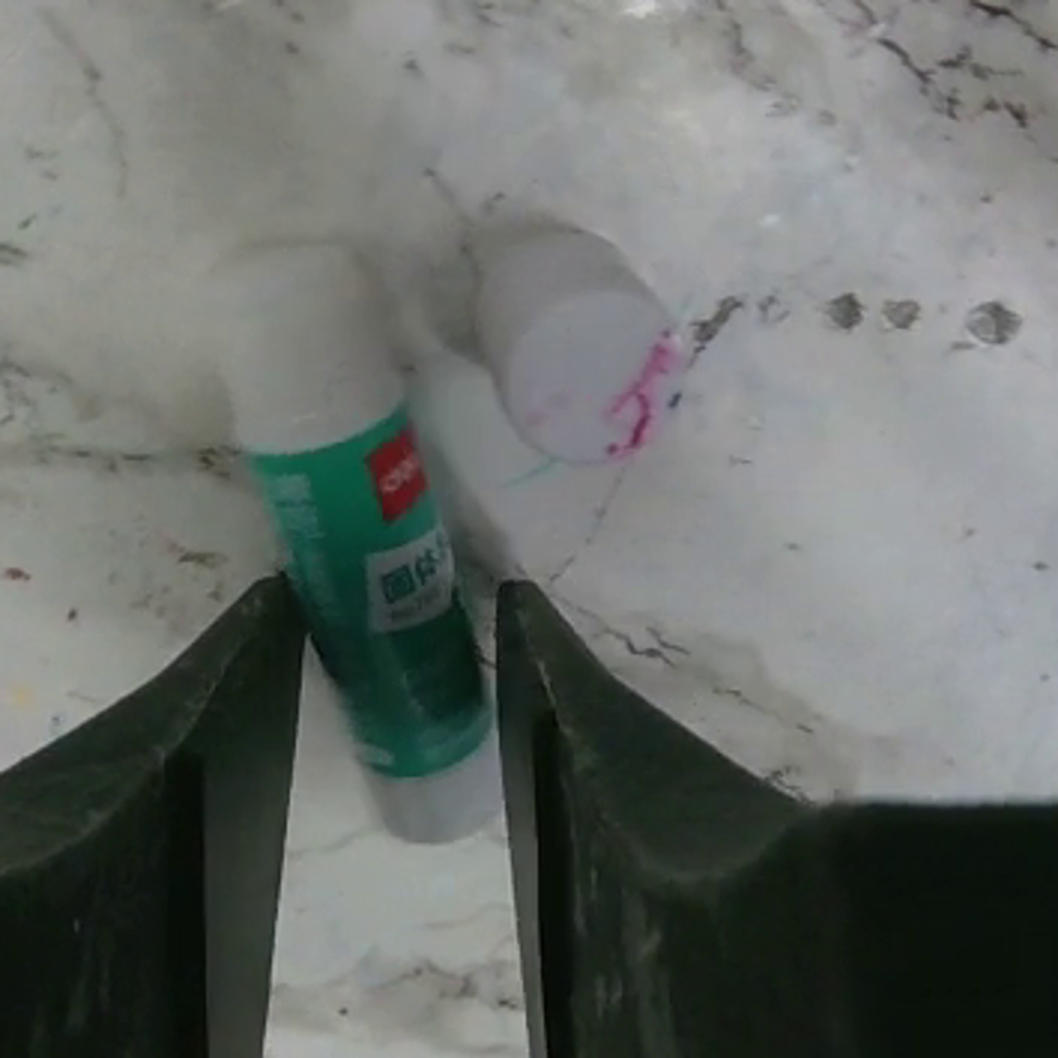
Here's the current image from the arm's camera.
I need the width of the green glue stick at 315,381. 1.8 centimeters
What's the actual width across the small white cap at 581,339? 1.8 centimeters
